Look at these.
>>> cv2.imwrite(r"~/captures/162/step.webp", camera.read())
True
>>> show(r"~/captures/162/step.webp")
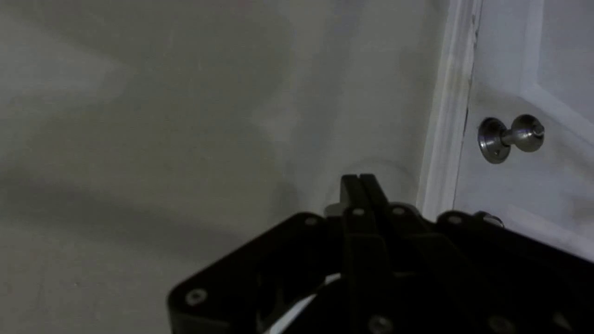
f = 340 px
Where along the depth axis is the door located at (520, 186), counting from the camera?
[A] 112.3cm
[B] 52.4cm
B
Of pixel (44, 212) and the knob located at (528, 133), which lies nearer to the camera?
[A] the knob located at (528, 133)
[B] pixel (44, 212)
B
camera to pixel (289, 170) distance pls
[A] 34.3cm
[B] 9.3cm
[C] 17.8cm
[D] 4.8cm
A
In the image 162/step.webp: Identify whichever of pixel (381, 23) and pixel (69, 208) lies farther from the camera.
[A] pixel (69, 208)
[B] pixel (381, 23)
B
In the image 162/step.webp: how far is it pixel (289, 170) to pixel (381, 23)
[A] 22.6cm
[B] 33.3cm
A
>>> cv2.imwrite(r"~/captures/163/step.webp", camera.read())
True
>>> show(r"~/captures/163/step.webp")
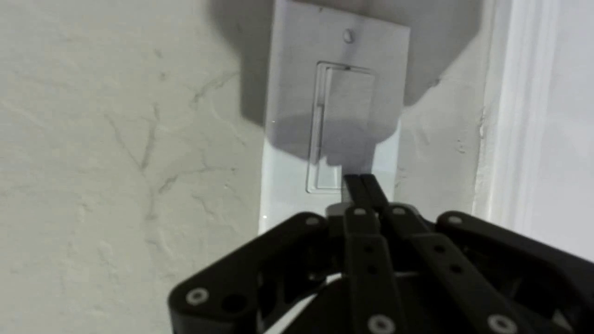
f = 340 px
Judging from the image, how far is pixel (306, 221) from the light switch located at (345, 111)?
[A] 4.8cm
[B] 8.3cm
B
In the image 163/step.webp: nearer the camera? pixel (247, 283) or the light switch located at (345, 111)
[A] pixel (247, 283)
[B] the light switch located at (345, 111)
A
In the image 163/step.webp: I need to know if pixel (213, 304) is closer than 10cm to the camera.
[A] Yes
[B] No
A
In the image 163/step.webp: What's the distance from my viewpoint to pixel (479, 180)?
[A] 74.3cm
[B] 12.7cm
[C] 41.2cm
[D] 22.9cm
D
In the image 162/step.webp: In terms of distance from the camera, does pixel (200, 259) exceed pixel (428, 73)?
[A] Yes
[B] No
B
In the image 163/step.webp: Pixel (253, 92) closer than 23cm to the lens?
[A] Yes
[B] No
A
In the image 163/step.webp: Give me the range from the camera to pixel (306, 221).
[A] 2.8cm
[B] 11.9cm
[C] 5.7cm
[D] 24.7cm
B
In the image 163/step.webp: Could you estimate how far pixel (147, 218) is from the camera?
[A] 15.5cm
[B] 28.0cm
A
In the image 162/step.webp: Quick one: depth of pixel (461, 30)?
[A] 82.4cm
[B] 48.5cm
B
